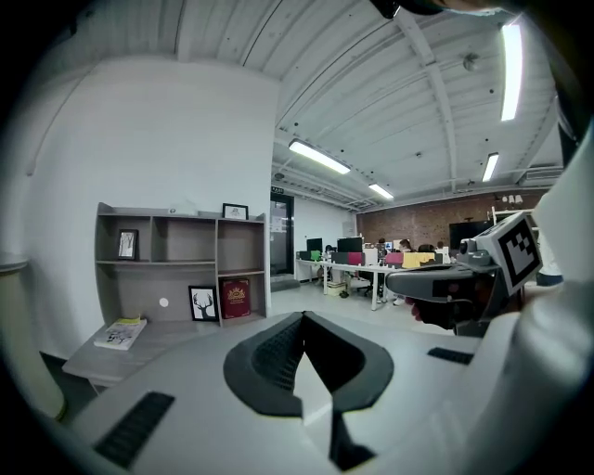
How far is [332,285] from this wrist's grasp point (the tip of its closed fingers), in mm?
3170

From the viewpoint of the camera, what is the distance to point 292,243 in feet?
13.045

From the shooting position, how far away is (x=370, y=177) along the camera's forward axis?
316.3cm

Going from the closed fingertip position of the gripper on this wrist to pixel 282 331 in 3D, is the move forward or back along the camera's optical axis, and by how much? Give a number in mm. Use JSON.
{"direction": "back", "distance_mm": 31}

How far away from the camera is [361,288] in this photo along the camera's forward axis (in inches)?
125.14

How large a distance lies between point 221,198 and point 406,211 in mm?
5210

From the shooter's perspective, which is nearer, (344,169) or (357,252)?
(344,169)

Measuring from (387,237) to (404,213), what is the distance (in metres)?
1.009

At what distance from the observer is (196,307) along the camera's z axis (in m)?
0.618

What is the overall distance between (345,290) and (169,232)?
3.314m

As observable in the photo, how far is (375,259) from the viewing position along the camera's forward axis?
7.279 ft

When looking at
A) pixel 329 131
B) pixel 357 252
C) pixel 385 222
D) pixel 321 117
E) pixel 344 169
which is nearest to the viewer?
pixel 321 117

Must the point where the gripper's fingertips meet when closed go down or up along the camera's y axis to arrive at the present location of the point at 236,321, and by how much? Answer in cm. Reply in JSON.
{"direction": "down", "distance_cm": 38.8}

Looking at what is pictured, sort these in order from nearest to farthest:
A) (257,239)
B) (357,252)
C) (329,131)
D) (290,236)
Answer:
(257,239) < (329,131) < (357,252) < (290,236)

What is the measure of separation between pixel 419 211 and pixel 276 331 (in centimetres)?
533.9

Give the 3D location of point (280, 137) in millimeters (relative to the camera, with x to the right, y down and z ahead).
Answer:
(-273, -1537, 1795)

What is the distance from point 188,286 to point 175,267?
0.120 m

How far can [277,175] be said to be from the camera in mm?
2605

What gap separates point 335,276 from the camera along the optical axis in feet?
10.176

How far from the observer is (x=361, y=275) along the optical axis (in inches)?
120.82

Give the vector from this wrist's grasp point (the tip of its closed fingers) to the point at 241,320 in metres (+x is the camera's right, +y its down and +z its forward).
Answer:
(-0.328, 0.390, 0.580)

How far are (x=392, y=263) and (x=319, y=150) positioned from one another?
1988mm

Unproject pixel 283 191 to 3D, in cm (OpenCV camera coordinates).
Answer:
(-38.0, -120.9, 328.4)

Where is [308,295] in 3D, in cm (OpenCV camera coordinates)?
(21.3, 123.3, 305.5)

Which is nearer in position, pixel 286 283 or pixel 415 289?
pixel 415 289

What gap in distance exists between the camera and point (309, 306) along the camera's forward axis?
2.418 metres

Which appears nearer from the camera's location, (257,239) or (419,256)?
(257,239)
